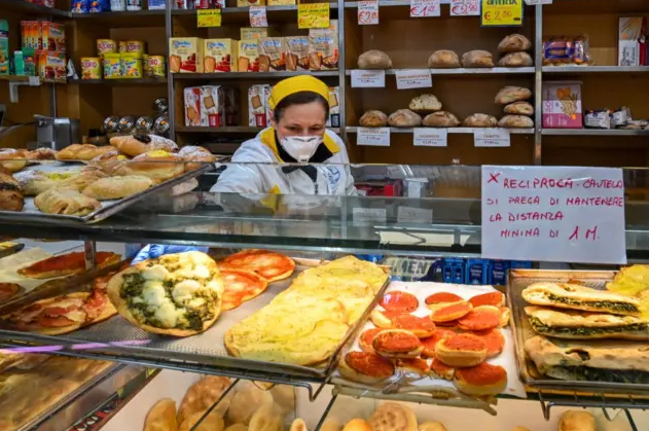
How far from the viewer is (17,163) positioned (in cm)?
151

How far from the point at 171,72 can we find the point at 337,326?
127 inches

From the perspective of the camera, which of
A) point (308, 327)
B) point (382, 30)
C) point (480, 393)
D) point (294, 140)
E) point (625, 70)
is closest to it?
point (480, 393)

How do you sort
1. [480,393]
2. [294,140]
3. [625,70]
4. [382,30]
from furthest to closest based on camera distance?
[382,30] > [625,70] > [294,140] > [480,393]

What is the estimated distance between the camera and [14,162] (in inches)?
59.8

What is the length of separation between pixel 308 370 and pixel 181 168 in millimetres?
585

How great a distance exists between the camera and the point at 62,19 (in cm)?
448

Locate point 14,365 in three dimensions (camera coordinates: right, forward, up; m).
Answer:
(-0.67, 1.38, -0.33)

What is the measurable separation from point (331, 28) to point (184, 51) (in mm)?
977

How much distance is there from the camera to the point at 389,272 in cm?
167

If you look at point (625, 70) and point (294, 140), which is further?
point (625, 70)

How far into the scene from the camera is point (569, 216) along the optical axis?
3.21ft

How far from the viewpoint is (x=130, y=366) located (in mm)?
1405

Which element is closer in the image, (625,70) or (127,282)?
(127,282)

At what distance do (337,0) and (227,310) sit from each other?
9.85ft

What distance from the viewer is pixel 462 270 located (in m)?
2.36

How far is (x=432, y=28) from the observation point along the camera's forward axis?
410 cm

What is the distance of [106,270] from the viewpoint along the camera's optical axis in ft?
5.42

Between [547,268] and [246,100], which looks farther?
[246,100]

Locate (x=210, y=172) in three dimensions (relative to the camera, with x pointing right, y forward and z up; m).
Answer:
(-0.26, 1.47, 0.10)

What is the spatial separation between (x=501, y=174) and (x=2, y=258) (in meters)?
1.29

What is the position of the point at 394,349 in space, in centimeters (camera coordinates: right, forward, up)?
(13, 116, -24)

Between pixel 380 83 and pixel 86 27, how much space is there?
229 centimetres
